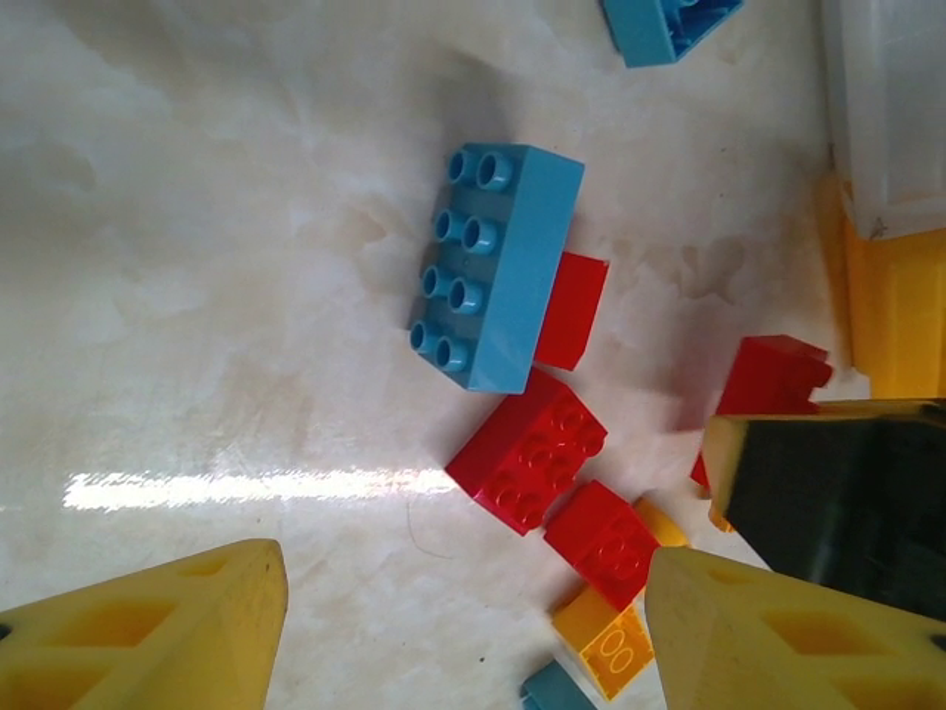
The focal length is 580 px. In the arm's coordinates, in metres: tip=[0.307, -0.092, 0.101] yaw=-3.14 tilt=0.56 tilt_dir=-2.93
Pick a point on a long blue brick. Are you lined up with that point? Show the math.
Long blue brick: pixel (495, 266)
Going straight down, the gripper lands at: (304, 391)
Gap right in the picture ≈ 0.043 m
Gap up in the picture ≈ 0.037 m
Picture right, in the arm's axes = (cos(yaw), sin(yaw)) = (cos(-3.14), sin(-3.14)) = (-1.000, -0.002)
Picture up, in the arm's axes = (-sin(yaw), cos(yaw)) = (0.002, -1.000)
Move = gap right × picture right + gap up × picture up = 0.043 × (-1.000, -0.002) + 0.037 × (0.002, -1.000) = (-0.043, -0.037) m
Goal = tip + move = (0.307, -0.092) + (-0.043, -0.037) = (0.264, -0.129) m
Length of the move = √((-0.043)² + (-0.037)²) = 0.057 m
Lined up (within 0.02 m)? 0.057 ≥ 0.02, so no
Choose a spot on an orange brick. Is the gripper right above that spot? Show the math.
Orange brick: pixel (614, 639)
Going straight down, the gripper lands at: (304, 391)
Gap right in the picture ≈ 0.116 m
Gap up in the picture ≈ -0.132 m
Picture right, in the arm's axes = (cos(yaw), sin(yaw)) = (cos(-3.14), sin(-3.14)) = (-1.000, -0.002)
Picture up, in the arm's axes = (-sin(yaw), cos(yaw)) = (0.002, -1.000)
Move = gap right × picture right + gap up × picture up = 0.116 × (-1.000, -0.002) + (-0.132) × (0.002, -1.000) = (-0.116, 0.132) m
Goal = tip + move = (0.307, -0.092) + (-0.116, 0.132) = (0.191, 0.040) m
Length of the move = √((-0.116)² + 0.132²) = 0.176 m
Lined up (within 0.02 m)? 0.176 ≥ 0.02, so no
